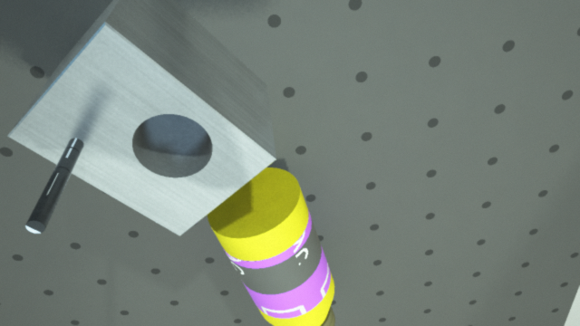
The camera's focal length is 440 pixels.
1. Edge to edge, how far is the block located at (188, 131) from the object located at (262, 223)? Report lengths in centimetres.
1.9
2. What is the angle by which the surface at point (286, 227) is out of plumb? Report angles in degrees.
54
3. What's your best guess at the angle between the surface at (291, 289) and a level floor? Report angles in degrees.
11
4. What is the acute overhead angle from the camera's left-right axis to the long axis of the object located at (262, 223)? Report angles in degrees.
74
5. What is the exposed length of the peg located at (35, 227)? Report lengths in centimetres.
3.4
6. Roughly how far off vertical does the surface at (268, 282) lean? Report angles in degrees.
79
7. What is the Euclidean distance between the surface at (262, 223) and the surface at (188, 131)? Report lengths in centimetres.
4.8
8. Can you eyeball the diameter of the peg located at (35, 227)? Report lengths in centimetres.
0.4
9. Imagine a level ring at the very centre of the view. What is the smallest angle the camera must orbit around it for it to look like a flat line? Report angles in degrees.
52
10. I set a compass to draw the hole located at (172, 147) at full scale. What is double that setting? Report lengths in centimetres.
2.4
